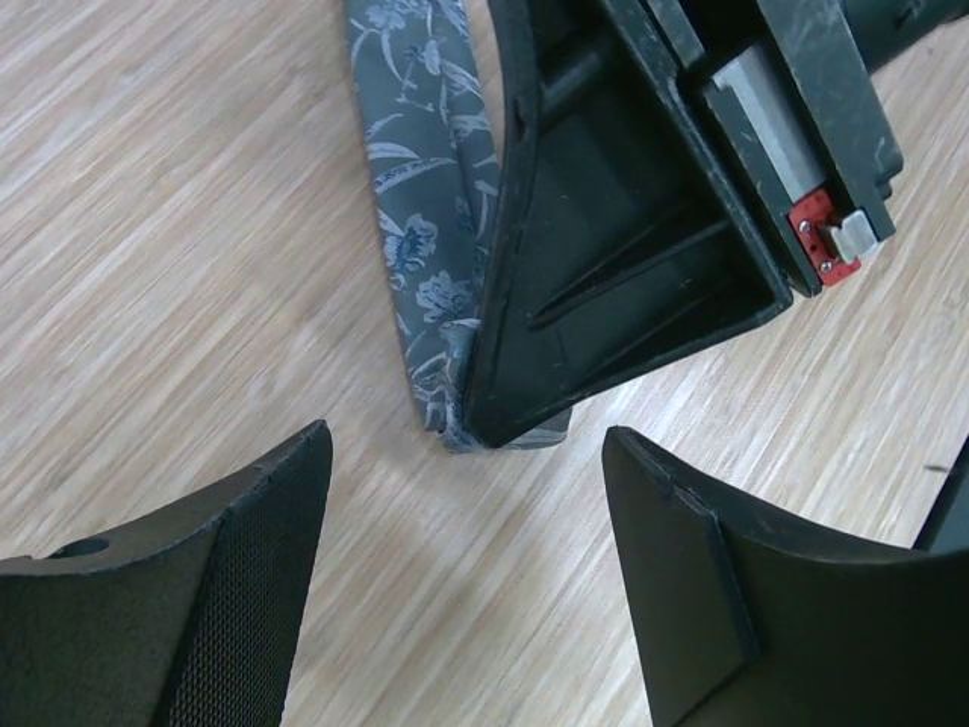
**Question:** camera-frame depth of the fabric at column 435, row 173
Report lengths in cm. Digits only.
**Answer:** 20.0

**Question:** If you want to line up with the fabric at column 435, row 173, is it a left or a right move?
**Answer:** left

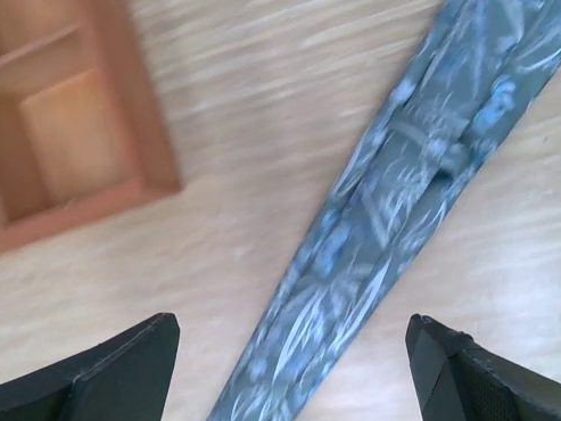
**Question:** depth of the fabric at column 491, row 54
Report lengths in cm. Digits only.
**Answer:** 22.3

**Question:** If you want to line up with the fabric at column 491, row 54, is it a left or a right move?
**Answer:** right

